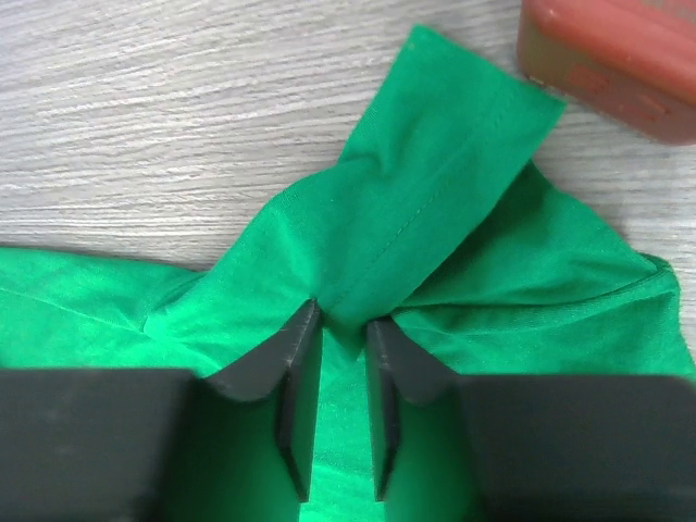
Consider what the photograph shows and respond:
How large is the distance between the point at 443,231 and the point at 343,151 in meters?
0.048

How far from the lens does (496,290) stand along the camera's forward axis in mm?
144

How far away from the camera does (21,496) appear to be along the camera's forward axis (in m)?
0.029

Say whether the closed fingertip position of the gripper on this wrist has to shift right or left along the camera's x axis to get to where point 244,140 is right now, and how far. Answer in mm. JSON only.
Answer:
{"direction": "left", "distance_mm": 41}

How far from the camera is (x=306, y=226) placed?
0.150m

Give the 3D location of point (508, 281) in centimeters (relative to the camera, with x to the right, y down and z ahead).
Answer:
(5.3, 0.7, 14.1)

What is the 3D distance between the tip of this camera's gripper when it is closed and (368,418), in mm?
68

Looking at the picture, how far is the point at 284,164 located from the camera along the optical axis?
0.173 m

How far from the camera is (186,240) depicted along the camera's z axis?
202mm

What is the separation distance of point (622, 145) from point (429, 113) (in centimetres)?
6.0

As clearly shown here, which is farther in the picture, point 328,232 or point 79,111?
point 79,111

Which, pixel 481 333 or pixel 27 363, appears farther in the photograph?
pixel 27 363

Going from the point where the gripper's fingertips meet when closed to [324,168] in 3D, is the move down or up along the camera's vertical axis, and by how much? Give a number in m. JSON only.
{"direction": "up", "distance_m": 0.054}

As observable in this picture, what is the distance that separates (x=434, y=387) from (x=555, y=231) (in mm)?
83

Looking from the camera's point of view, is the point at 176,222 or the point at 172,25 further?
the point at 176,222

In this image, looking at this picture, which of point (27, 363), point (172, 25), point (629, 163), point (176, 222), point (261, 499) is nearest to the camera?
point (261, 499)

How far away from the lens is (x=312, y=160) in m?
0.168

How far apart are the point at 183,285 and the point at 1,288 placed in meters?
0.136

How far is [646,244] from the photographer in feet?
0.439

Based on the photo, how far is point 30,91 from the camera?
0.213 metres

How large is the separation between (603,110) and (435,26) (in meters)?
0.060

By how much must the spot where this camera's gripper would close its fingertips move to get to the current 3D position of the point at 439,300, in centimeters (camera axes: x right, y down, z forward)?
(3.5, -0.4, 0.2)

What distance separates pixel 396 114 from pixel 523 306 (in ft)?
0.258

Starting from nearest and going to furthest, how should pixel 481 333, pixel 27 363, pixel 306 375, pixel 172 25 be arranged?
pixel 306 375 → pixel 481 333 → pixel 172 25 → pixel 27 363

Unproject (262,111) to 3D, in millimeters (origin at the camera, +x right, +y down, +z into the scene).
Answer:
(-35, -60, 170)

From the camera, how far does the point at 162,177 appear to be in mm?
197

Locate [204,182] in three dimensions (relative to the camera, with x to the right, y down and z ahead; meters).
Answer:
(-0.064, -0.035, 0.189)
